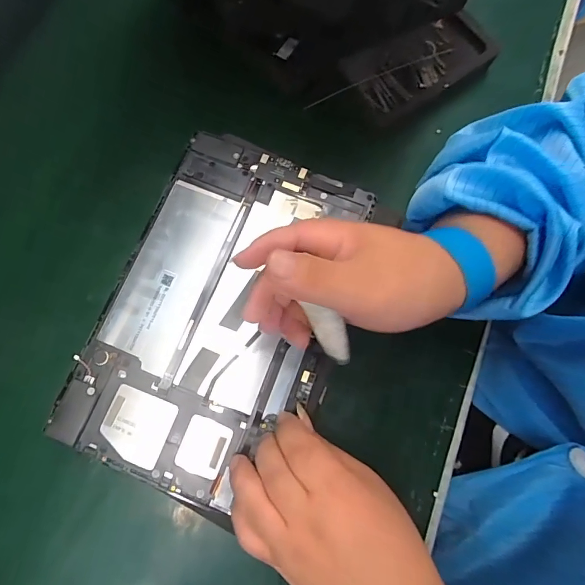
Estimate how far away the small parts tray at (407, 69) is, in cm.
37.0
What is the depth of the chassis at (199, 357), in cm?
27.5
